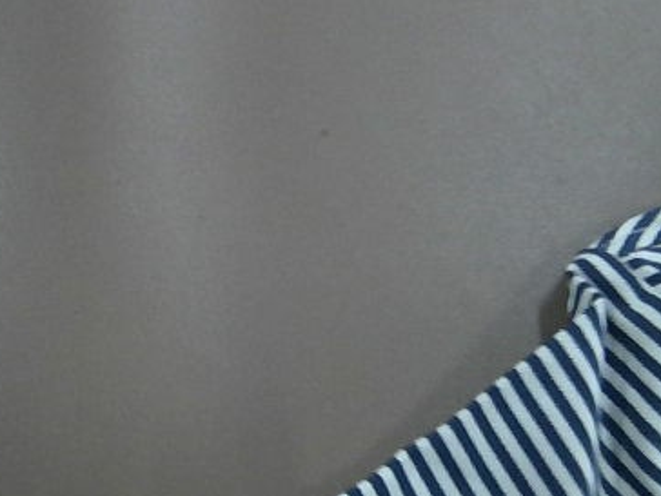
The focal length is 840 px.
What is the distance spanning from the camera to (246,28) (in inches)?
10.80

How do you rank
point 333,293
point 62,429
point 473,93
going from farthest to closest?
point 473,93, point 333,293, point 62,429

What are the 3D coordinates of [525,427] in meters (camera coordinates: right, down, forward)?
(0.049, 0.046, 0.215)

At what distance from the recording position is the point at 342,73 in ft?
0.883

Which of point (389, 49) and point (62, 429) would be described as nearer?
point (62, 429)

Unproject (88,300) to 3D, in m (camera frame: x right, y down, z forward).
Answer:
(-0.066, 0.014, 0.227)

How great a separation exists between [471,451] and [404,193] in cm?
7.8

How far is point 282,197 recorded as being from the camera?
24.7 centimetres

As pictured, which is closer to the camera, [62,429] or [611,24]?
[62,429]

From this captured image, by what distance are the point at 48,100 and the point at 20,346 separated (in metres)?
0.080

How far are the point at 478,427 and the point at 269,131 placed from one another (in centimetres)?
10.6

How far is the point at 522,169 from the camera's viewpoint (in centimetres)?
25.8

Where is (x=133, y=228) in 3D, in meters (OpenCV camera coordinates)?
(-0.056, -0.006, 0.238)

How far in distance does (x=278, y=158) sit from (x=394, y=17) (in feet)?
0.217

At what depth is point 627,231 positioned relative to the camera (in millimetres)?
246

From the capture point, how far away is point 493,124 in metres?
0.265

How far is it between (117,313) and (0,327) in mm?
31

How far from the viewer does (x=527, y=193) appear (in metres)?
0.255

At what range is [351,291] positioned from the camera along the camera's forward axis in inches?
9.26

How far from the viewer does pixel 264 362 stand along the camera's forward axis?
8.79 inches

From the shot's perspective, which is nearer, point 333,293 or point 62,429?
point 62,429

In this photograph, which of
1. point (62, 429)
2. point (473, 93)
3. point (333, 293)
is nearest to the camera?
point (62, 429)
